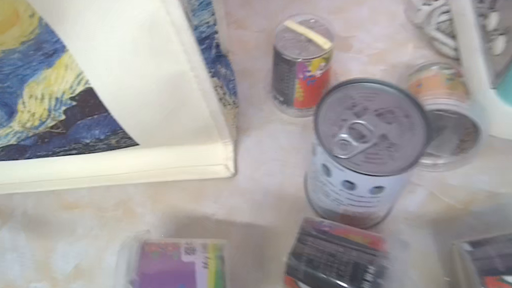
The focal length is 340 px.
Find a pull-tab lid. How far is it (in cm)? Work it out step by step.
Location: (372, 121)
Endpoints: (317, 109), (426, 145)
Size in pixels = √((426 - 317)² + (145 - 109)²) = 115 px
True size ≈ 7.3 cm
Depth = focal length · true size / size in pixels = 340 · 7.3 / 115 = 21.6 cm
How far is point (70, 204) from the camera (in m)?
0.308
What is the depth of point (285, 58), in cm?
29.8
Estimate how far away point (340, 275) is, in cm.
19.8
